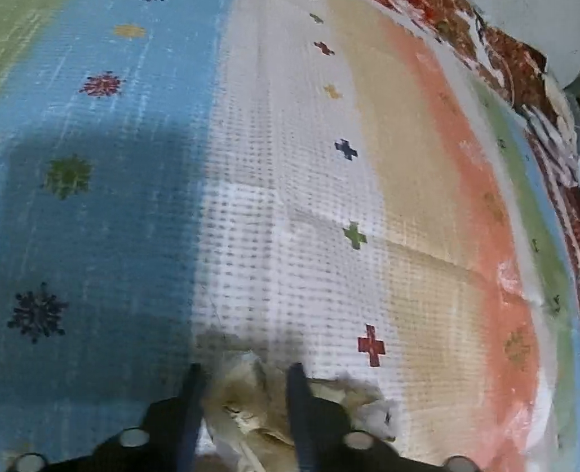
1. what is distance of the point at [424, 414] to the camera
Answer in cm. Just the number.
16.1
2. Of the point at [331, 50] and the point at [277, 350], which one is farther from the camera?
point at [331, 50]
3. At what distance from the camera does the point at [425, 334] appear in cm? Just the number.
18.3
4. If you measured from the camera, would the point at [344, 321] or the point at [239, 74] be closer?
point at [344, 321]
5. Range to the point at [61, 212] in cm? Just the number.
11.5
